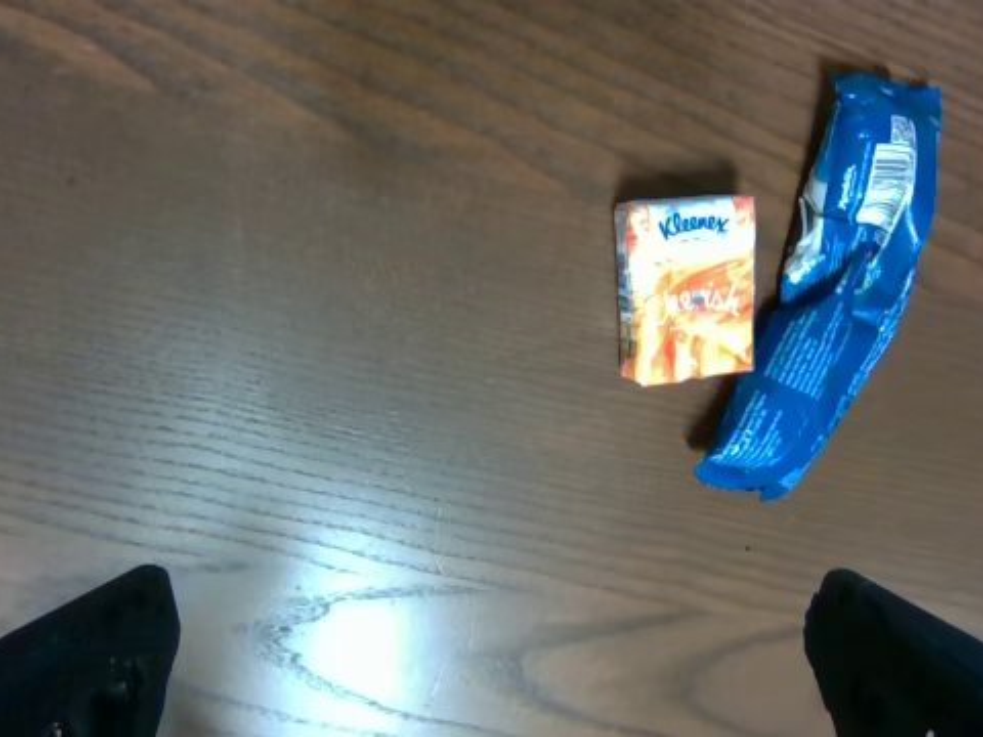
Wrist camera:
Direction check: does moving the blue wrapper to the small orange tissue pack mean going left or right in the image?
Left
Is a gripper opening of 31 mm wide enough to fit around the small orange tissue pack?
No
